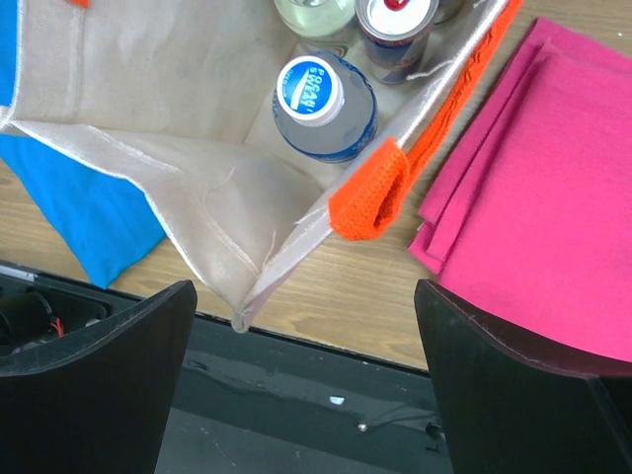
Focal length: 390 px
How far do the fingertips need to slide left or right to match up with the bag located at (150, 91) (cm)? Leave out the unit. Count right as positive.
-9.5
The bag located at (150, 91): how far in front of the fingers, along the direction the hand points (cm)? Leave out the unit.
13.8
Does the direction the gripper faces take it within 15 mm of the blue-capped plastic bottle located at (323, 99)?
Nope.
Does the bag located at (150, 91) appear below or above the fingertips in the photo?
Above.
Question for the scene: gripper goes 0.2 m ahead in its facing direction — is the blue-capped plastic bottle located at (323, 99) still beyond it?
Nope.
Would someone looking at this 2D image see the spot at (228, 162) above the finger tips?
Yep.
